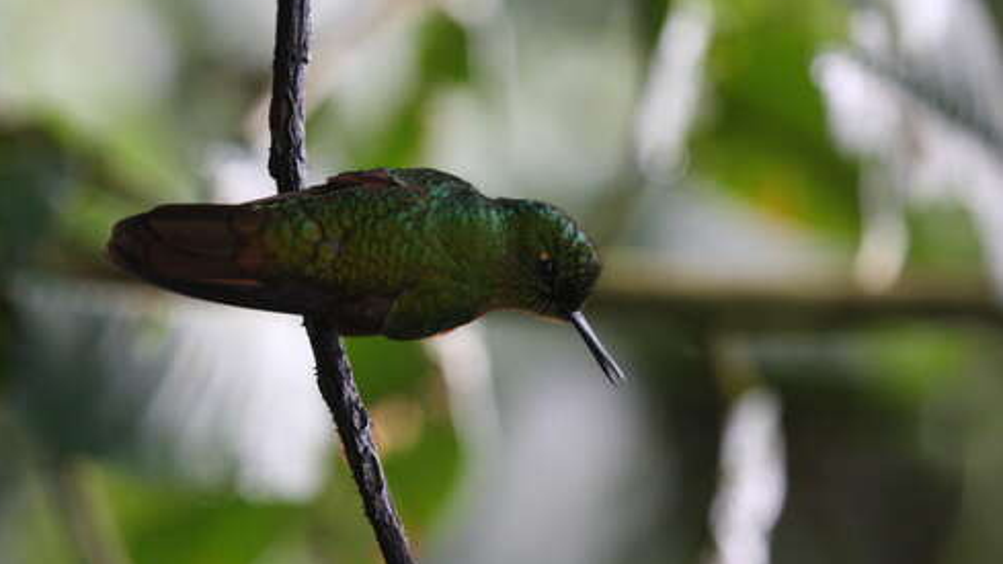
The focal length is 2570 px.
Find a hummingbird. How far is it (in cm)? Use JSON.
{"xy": [374, 255], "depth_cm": 45.3}
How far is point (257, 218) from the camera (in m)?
0.43
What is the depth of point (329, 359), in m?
0.44
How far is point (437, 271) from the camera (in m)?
0.46
